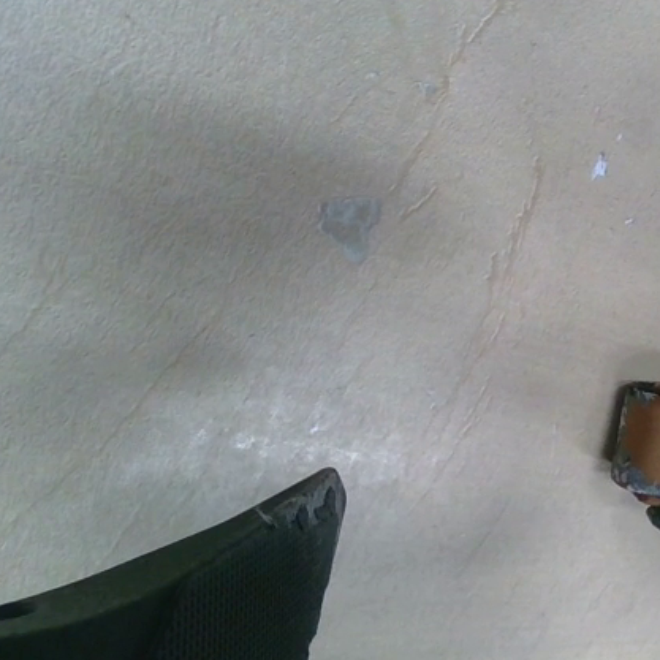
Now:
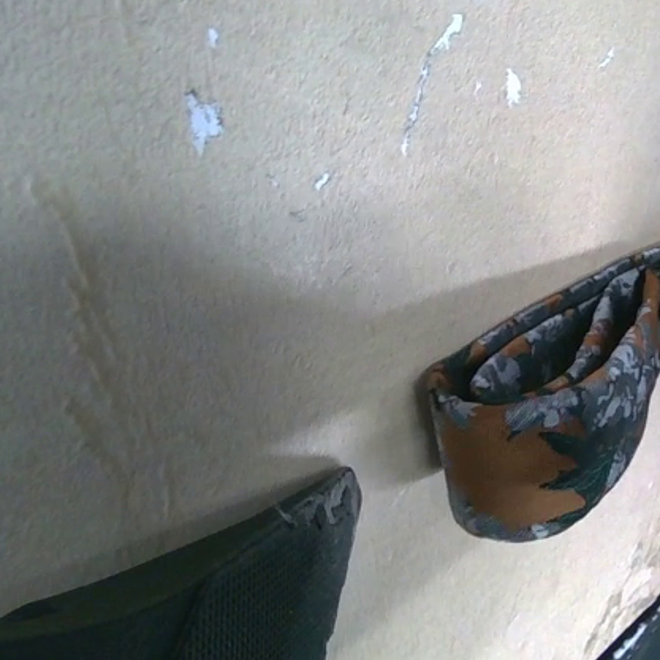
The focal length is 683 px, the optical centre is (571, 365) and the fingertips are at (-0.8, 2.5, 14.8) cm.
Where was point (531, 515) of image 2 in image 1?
out of view
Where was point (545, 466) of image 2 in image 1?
out of view
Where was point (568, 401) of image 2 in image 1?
out of view
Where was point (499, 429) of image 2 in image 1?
out of view
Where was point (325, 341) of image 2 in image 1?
[593, 302]
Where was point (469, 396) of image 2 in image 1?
[653, 391]
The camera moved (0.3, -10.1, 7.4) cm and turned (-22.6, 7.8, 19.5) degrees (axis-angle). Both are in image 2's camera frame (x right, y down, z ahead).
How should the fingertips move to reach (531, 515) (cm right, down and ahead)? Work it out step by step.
Match in image 1: out of view, so can't triangulate
Depth ~ 14.7 cm
Right of the camera = (x - centre x) * depth / focal length = (531 - 571) * 14.7 / 683 = -0.9 cm
Down from the camera = (y - centre y) * depth / focal length = (515 - 365) * 14.7 / 683 = 3.2 cm
Offset = (right, down, depth) - fingertips = (-0.9, 3.2, 14.7) - (-0.8, 2.5, 14.8) = (-0.1, 0.7, -0.1) cm
Between the fingers? yes
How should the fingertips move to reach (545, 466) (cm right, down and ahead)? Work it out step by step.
Match in image 1: out of view, so can't triangulate
Depth ~ 14.5 cm
Right of the camera = (x - centre x) * depth / focal length = (545 - 571) * 14.5 / 683 = -0.6 cm
Down from the camera = (y - centre y) * depth / focal length = (466 - 365) * 14.5 / 683 = 2.1 cm
Offset = (right, down, depth) - fingertips = (-0.6, 2.1, 14.5) - (-0.8, 2.5, 14.8) = (0.2, -0.4, -0.3) cm
Between the fingers? yes
